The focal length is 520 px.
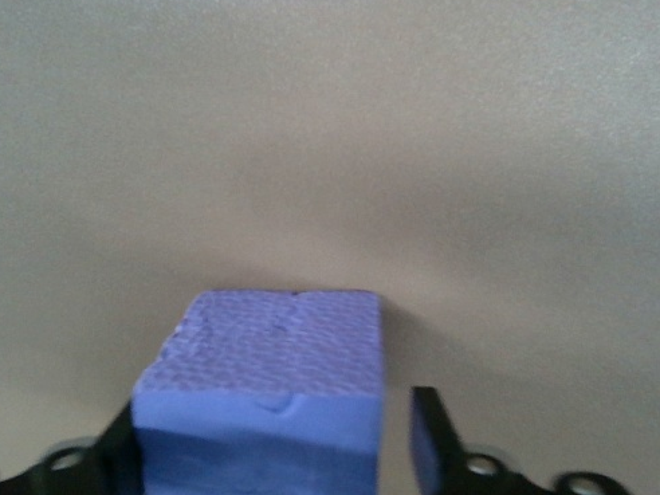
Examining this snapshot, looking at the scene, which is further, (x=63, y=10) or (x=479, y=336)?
(x=479, y=336)

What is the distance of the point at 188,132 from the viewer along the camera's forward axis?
0.155 metres

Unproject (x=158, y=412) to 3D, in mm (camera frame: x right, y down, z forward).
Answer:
(-39, 38, 120)

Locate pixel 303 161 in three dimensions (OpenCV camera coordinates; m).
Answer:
(-0.008, -0.026, 0.156)

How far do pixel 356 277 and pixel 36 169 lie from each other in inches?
4.22

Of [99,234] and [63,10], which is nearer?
[63,10]

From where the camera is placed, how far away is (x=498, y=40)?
0.141 m

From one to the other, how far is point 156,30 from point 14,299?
0.105m

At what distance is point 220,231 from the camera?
165 millimetres

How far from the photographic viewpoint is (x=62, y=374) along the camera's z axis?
0.615 ft

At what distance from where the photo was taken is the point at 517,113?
0.147m

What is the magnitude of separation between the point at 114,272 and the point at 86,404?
0.056 metres

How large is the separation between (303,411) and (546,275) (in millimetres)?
91

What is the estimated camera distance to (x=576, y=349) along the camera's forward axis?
0.171m

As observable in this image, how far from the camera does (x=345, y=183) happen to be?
0.157m

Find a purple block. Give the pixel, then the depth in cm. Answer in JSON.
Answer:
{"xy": [263, 413], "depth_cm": 11.8}

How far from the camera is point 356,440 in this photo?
11.9 cm
